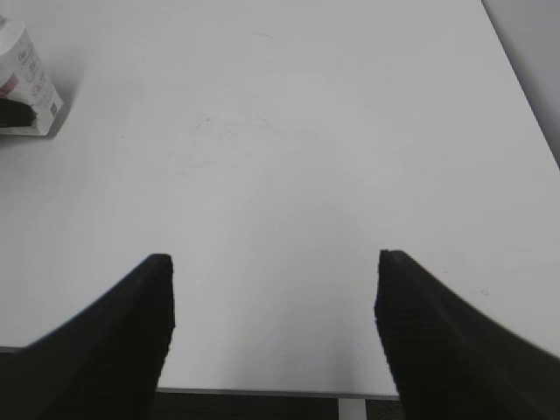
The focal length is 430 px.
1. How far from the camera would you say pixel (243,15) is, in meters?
about 0.601 m
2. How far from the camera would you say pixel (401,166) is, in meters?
about 0.448 m
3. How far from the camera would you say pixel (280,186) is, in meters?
about 0.426 m
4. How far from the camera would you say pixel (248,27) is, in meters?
about 0.584 m
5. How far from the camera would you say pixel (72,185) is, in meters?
about 0.418 m
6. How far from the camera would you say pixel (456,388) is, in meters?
about 0.074 m
